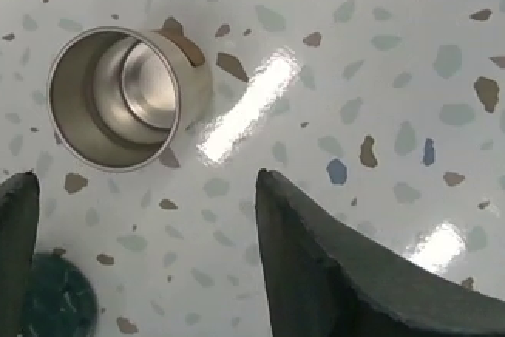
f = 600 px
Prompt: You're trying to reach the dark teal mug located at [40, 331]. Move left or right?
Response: Left, no doubt.

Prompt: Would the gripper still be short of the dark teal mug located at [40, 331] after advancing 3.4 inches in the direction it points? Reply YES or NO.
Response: NO

